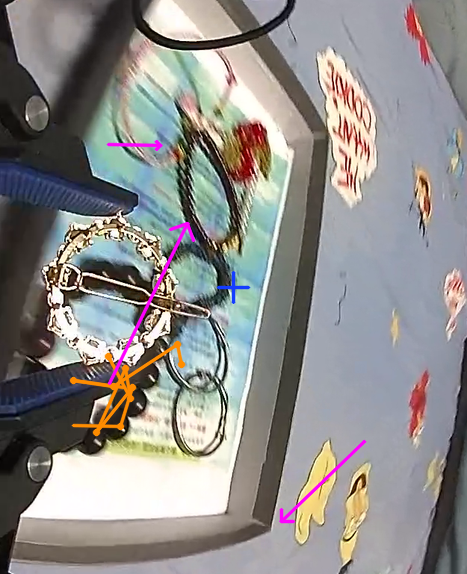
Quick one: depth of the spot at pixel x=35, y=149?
0.080 m

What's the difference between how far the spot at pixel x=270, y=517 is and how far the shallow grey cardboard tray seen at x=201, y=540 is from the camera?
0.046 m

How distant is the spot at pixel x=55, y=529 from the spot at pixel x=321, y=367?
0.274 m

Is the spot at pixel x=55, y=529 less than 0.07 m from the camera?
no

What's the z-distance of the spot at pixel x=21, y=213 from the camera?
0.163 m

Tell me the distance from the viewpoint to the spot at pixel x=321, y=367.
0.389 m

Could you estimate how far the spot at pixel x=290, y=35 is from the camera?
0.351 m

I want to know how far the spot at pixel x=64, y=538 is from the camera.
0.157 m

